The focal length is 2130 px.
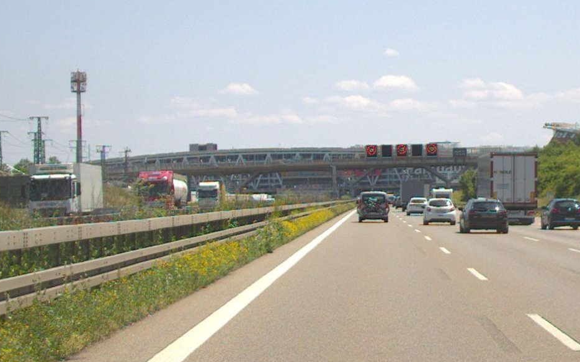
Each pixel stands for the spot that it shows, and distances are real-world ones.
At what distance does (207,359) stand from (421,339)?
3.58 meters

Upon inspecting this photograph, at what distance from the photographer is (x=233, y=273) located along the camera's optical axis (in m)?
36.3

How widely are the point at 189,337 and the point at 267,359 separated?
295 centimetres

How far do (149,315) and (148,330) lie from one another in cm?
153

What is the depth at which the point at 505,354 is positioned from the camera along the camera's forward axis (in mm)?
20135

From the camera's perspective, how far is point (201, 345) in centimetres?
2131

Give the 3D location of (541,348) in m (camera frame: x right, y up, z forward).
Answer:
(2.48, -1.64, 20.82)

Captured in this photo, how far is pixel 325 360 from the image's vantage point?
1957 cm

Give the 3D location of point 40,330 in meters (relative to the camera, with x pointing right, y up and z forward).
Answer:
(-2.19, -1.30, 18.78)

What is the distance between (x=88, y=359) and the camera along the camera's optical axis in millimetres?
19407

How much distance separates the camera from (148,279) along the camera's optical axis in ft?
87.5

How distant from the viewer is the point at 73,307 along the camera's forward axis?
21.2m

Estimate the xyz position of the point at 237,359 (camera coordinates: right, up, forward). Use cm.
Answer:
(-49, -163, 1956)

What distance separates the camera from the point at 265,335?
2272 centimetres

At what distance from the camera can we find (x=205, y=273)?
108ft

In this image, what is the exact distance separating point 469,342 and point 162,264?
9285 mm
